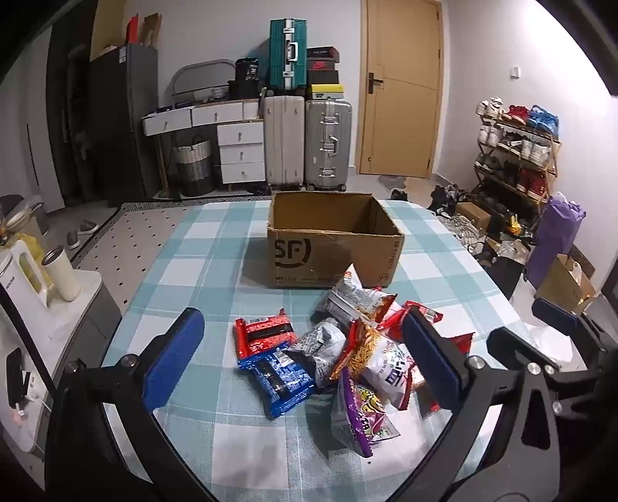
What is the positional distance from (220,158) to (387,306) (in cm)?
217.1

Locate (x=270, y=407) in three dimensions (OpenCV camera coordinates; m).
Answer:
(-0.039, 0.200, 0.240)

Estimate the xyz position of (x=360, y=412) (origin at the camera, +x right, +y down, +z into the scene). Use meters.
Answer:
(0.059, 0.173, 0.194)

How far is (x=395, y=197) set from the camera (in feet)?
7.064

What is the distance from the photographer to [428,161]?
2760mm

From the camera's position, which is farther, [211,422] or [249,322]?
[249,322]

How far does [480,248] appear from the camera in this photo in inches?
56.02

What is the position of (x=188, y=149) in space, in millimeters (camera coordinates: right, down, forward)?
(-1042, -864, 1875)

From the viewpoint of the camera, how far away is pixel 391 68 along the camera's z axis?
6.852ft

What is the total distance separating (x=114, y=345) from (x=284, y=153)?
2.063m

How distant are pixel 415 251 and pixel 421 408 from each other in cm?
39.6

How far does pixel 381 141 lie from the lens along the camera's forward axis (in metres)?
2.622

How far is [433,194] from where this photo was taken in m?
2.279

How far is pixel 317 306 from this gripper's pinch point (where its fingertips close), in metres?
0.289

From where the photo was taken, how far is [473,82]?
5.585 feet

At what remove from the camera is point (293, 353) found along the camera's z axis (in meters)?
0.308

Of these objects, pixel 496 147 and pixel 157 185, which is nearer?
pixel 496 147

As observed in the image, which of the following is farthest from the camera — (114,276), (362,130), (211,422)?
(362,130)

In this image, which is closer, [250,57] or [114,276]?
[114,276]

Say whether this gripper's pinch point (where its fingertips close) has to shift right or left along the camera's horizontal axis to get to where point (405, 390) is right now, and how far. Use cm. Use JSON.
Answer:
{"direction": "right", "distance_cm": 12.0}

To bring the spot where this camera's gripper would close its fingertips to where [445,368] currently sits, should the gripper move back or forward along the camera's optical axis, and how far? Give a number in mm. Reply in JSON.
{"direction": "back", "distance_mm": 65}

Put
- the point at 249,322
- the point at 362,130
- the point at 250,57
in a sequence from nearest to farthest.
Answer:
1. the point at 249,322
2. the point at 250,57
3. the point at 362,130

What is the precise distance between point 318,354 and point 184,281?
314 mm

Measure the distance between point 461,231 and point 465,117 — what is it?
160.2cm

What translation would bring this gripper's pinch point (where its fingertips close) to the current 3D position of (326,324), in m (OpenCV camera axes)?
(0.033, 0.076, 0.184)

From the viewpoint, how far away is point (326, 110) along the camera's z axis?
186.5 centimetres

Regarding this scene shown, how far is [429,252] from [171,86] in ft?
8.107
